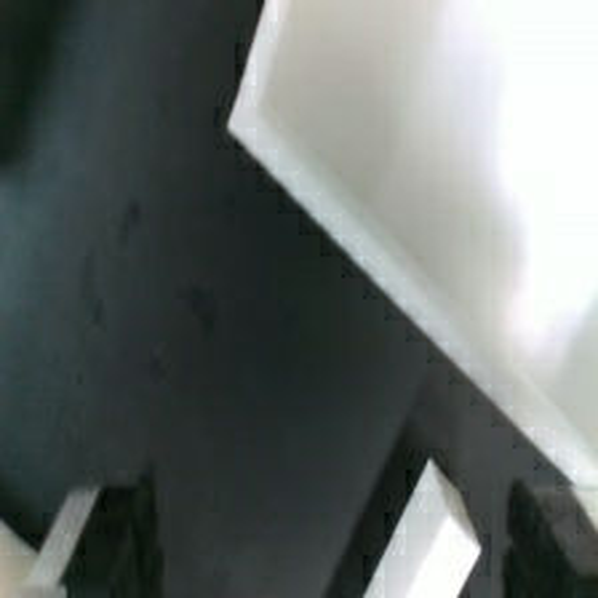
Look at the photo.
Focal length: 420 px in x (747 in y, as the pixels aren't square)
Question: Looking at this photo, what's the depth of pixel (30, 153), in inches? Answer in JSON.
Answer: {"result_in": 8.0}

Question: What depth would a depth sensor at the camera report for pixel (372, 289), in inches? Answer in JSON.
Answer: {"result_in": 8.5}

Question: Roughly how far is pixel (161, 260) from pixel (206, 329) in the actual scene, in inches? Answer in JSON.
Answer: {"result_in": 1.2}

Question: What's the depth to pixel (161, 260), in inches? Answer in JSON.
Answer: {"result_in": 8.4}

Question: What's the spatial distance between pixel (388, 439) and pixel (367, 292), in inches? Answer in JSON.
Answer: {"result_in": 1.9}

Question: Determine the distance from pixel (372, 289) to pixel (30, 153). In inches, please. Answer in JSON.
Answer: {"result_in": 6.7}

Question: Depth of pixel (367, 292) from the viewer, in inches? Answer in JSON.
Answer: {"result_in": 8.5}

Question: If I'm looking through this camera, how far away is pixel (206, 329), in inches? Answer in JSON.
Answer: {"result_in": 8.6}

